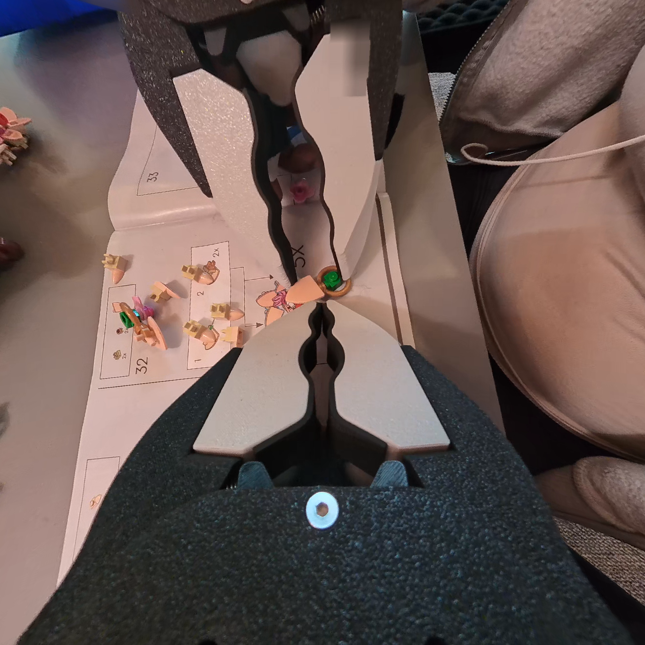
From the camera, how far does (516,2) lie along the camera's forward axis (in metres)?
0.179

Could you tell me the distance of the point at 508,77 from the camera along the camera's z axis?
204 millimetres

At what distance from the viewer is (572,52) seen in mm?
178

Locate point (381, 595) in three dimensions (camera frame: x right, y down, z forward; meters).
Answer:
(0.009, 0.040, 0.040)

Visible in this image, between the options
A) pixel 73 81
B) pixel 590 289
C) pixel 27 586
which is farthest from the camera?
pixel 73 81

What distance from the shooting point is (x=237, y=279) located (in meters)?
0.159

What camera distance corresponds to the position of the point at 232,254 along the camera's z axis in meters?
0.163

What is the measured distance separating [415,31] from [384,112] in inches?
6.74

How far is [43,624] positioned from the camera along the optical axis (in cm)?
4.1

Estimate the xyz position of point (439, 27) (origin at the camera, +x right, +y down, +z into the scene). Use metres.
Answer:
(0.108, -0.271, 0.249)

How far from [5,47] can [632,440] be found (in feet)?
1.963

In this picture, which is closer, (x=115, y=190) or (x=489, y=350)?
(x=115, y=190)

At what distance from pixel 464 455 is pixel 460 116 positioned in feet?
0.982

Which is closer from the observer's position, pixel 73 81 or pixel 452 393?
pixel 452 393

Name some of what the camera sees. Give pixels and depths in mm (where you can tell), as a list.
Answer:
- half-built flower (141, 323): 146 mm
- finished flower (12, 136): 196 mm
- ring (331, 281)
- open instruction booklet (128, 418): 144 mm

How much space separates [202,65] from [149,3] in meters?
0.020

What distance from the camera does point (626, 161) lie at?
15.9 centimetres

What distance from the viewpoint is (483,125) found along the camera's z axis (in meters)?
0.249
